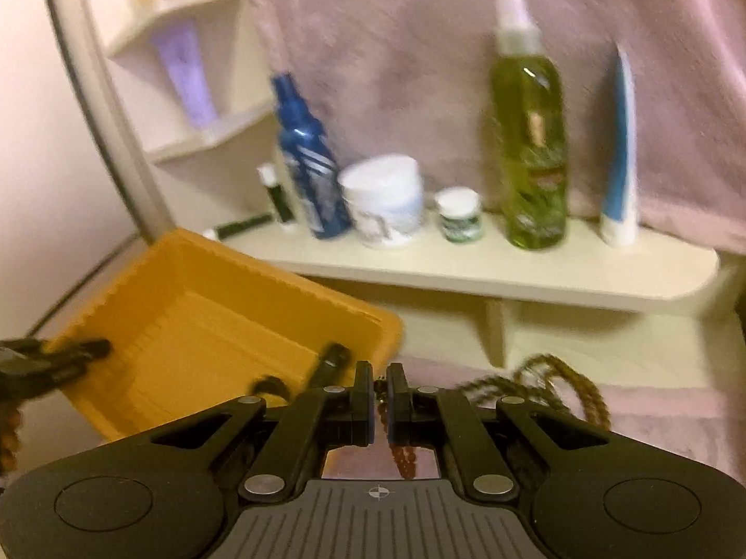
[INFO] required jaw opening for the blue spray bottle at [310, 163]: 0.037 meters
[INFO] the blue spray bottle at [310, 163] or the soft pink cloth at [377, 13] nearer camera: the soft pink cloth
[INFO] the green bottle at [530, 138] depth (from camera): 0.220 meters
